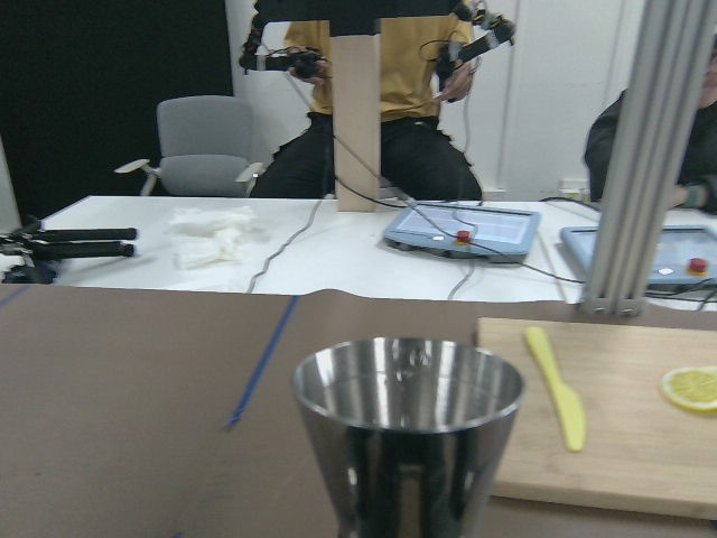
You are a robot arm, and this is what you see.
Question: Estimate depth: the surface at <370, 200>. Round it.
Answer: The camera is 126 centimeters from the surface at <370, 200>.

Question: Work out how far the surface at <210, 258> is from the camera's viewpoint. Round it.
Answer: That's 104 centimeters.

Question: what depth is the surface at <657, 64> at
Round it.
Answer: I'd say 49 centimeters.

